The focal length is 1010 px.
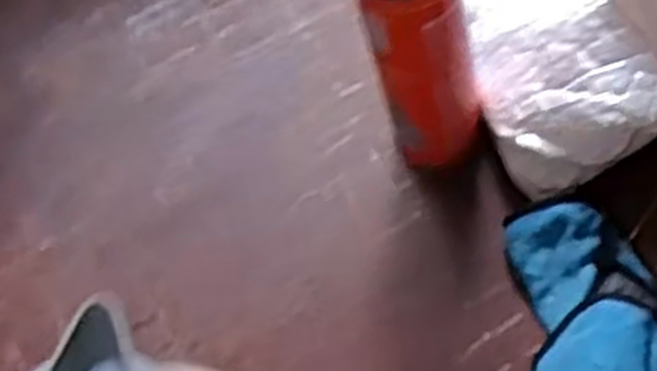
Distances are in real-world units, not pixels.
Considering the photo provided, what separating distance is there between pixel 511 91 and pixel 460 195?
3.30 inches

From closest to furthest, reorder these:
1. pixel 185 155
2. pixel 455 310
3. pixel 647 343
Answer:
1. pixel 647 343
2. pixel 455 310
3. pixel 185 155

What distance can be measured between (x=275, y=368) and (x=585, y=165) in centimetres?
24.5

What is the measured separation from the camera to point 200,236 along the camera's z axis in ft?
2.44

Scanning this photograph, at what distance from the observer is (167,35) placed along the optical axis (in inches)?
32.54

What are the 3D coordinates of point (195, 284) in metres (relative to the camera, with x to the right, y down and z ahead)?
(-0.091, 0.068, 0.727)

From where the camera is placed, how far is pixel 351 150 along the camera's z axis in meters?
0.74

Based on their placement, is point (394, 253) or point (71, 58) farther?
point (71, 58)

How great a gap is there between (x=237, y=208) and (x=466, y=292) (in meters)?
0.18

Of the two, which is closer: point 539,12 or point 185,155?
point 539,12

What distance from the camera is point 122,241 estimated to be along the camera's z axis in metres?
0.75

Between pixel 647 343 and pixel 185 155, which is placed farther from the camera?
pixel 185 155

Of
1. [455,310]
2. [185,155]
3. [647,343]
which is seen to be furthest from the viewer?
[185,155]

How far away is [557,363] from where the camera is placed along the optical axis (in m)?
0.63

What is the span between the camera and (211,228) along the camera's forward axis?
74.5 centimetres

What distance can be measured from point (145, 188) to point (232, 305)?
0.382 ft

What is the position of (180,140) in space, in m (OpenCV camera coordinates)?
(-0.109, -0.034, 0.777)

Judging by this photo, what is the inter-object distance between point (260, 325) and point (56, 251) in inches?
6.44

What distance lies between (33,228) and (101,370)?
1.065 ft

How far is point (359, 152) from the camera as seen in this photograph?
0.74 m

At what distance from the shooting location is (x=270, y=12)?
82.7 cm

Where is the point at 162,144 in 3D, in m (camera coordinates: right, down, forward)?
(-0.123, -0.031, 0.779)

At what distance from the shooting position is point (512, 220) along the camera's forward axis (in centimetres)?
68.5
